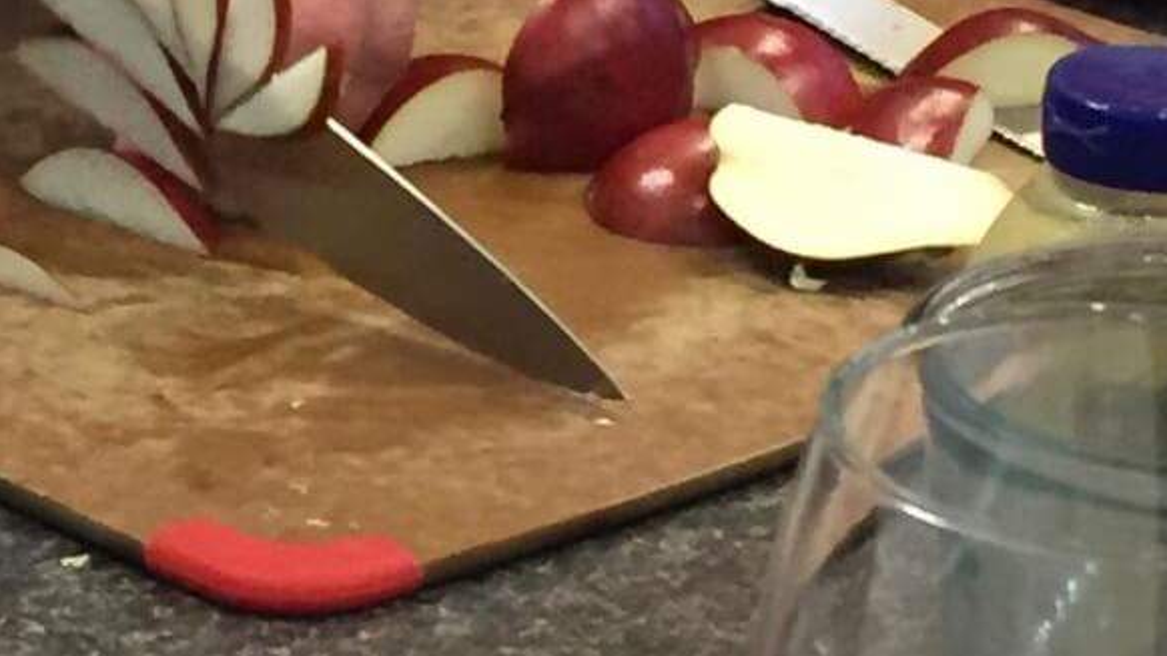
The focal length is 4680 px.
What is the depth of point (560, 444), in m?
1.07
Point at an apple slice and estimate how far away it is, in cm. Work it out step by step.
Position in the image: (843, 191)
Edges: (716, 165), (993, 219)
Apparent size = √((993 - 716)² + (219 - 165)²) = 282 px
Physical size ≈ 7.0 cm
Depth = focal length · physical size / apparent size = 4680 · 7.0 / 282 = 116.2 cm
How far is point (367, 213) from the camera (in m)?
1.14
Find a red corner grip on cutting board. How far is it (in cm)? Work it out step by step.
Position in the image: (283, 568)
Edges: (145, 556), (422, 580)
Apparent size = √((422 - 145)² + (580 - 556)²) = 278 px
Physical size ≈ 6.0 cm
Depth = focal length · physical size / apparent size = 4680 · 6.0 / 278 = 101.0 cm
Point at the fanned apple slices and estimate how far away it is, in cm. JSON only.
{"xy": [163, 45], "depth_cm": 118.9}
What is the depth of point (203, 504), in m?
1.04
